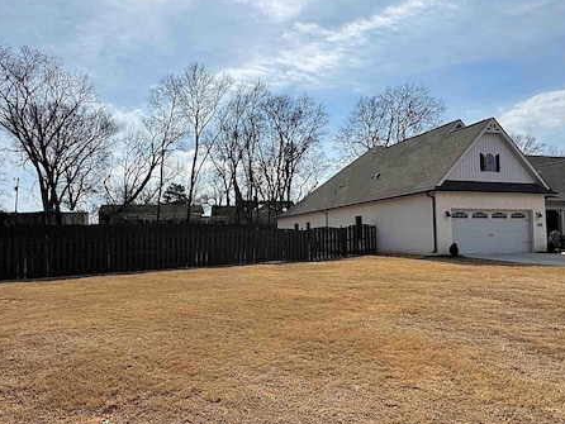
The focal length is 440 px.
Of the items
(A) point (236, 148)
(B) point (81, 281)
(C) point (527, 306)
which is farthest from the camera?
(A) point (236, 148)

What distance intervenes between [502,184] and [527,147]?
100.0 ft

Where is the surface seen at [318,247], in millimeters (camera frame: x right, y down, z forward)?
(1602, 1588, 19479)

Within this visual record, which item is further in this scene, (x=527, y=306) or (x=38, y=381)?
(x=527, y=306)

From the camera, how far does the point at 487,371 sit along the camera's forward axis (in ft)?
13.4

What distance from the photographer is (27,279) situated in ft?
45.7

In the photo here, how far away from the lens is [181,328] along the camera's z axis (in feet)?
19.5

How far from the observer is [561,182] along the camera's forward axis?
27162 mm

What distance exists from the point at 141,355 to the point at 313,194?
26571 millimetres

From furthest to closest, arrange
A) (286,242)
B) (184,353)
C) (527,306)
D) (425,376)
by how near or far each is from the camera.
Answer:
(286,242) → (527,306) → (184,353) → (425,376)

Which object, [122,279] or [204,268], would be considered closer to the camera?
[122,279]

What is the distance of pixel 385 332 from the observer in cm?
555

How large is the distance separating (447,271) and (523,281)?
2.62 meters

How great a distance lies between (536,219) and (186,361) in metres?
19.8

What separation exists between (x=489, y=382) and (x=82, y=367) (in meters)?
3.82

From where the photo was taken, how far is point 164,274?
1418cm

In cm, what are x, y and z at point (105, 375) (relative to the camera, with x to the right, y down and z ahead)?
(-166, 154, 410)

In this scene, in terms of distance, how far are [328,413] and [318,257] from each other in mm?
16174

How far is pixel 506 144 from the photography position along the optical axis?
64.4 ft

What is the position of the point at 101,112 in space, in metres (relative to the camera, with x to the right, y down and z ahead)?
(-12.12, -6.70, 29.44)

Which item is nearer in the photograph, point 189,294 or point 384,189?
point 189,294

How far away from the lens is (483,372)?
4.06 metres

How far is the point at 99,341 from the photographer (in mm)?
5354
